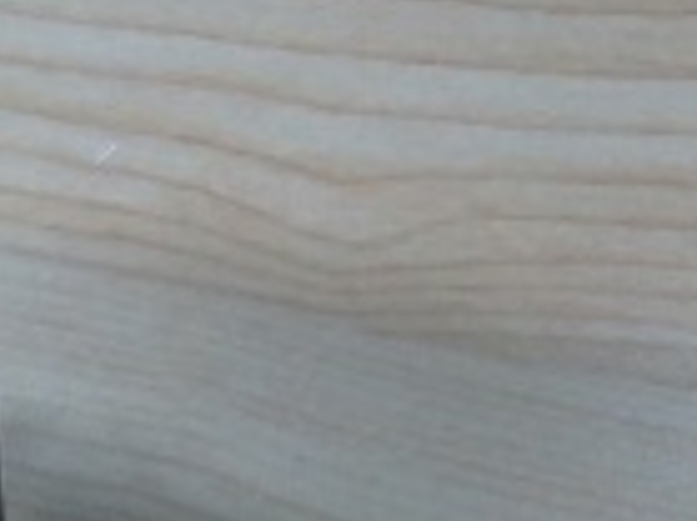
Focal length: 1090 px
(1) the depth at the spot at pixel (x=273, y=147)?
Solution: 13.1cm
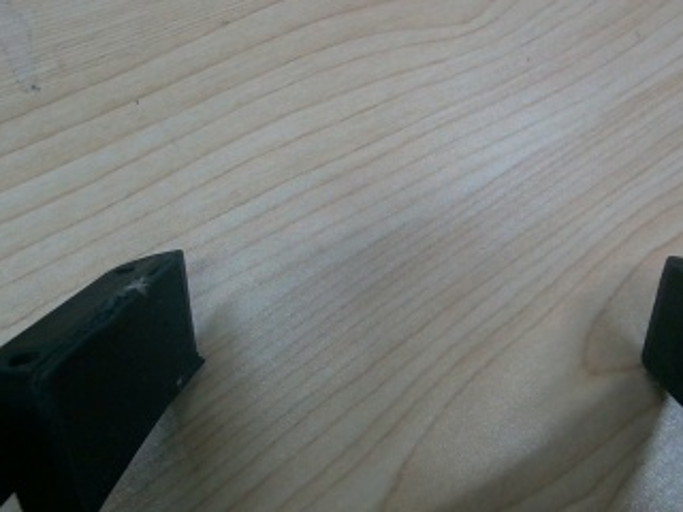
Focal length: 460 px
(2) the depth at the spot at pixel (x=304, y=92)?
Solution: 13.3cm
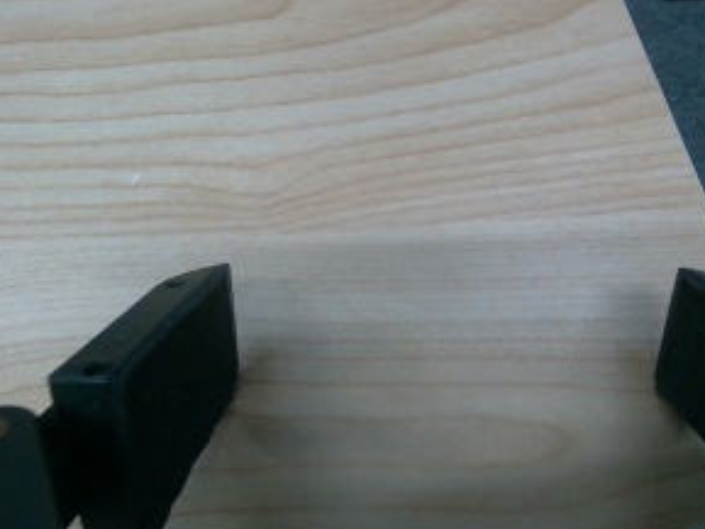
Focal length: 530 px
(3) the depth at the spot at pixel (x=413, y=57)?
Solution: 14.5cm
